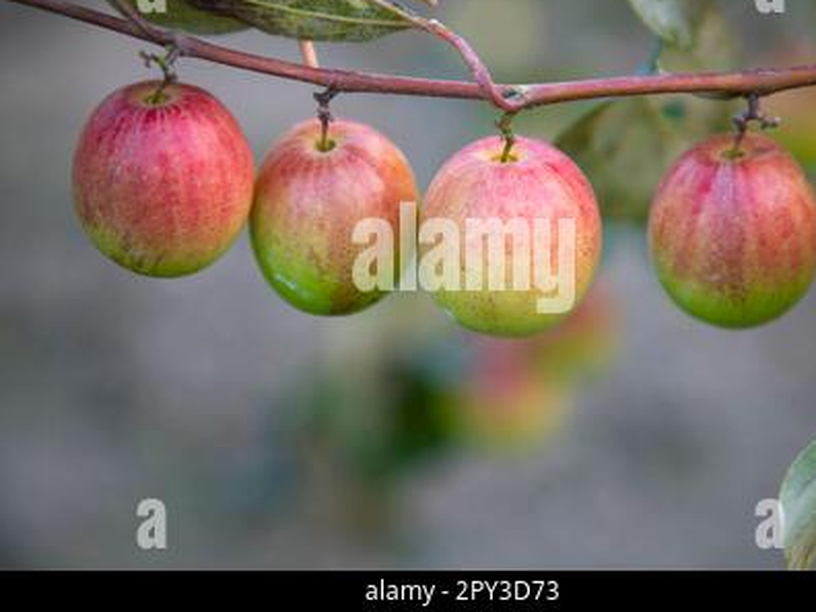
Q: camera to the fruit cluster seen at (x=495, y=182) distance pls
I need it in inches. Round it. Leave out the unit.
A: 14
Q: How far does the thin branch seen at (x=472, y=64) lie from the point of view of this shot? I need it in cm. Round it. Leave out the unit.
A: 37
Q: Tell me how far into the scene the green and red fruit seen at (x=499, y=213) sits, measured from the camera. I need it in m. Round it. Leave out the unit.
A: 0.36
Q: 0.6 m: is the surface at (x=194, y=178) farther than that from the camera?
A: no
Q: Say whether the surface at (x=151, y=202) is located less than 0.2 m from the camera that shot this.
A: no
